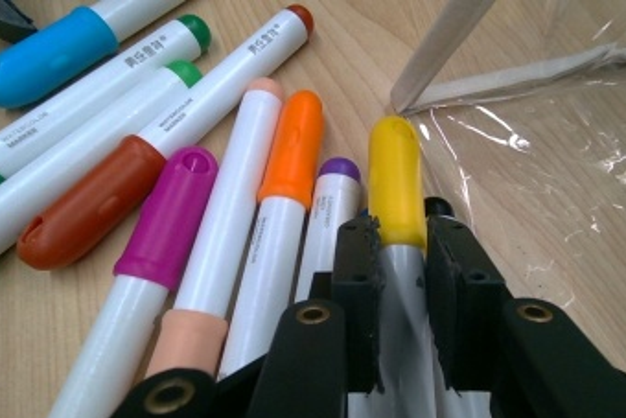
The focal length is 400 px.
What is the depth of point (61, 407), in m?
0.095
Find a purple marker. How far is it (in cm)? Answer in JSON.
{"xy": [151, 262], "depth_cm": 11.2}
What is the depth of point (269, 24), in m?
0.158
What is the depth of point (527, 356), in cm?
5.8
